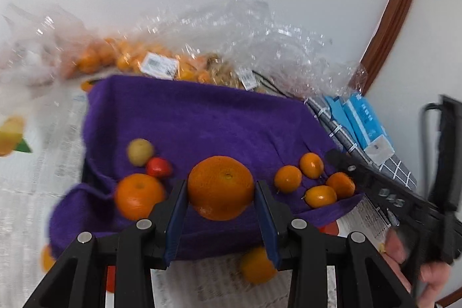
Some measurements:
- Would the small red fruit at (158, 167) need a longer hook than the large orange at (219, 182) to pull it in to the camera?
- Yes.
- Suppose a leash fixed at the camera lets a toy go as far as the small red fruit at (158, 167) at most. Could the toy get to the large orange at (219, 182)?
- Yes.
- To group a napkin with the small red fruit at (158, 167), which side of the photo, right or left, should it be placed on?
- Left.
